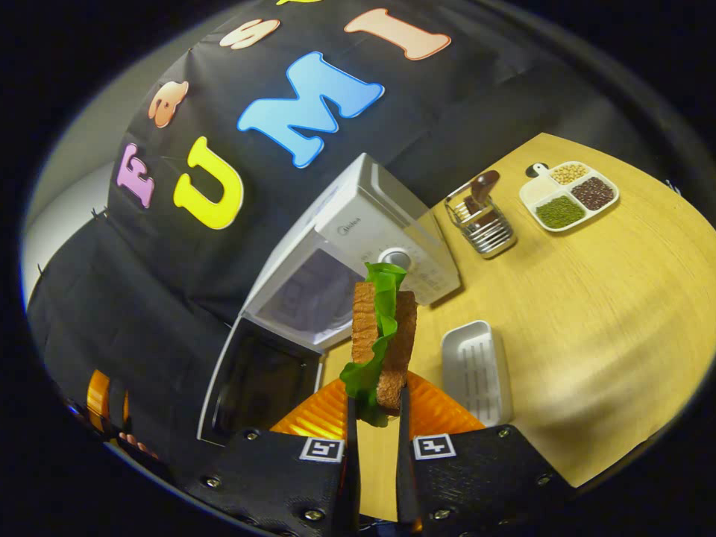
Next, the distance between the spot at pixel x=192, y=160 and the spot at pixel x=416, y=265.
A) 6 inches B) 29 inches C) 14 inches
B)
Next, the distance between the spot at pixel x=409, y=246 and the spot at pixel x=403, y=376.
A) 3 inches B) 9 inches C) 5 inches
B)
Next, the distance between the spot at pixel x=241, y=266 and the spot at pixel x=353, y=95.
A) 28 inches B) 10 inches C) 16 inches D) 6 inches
A)
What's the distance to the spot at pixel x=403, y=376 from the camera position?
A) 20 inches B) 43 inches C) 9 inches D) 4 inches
D)
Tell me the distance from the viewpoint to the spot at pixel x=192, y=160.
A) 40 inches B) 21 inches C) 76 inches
B)
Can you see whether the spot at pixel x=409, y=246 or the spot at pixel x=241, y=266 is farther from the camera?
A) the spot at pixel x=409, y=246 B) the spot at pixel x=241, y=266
B)
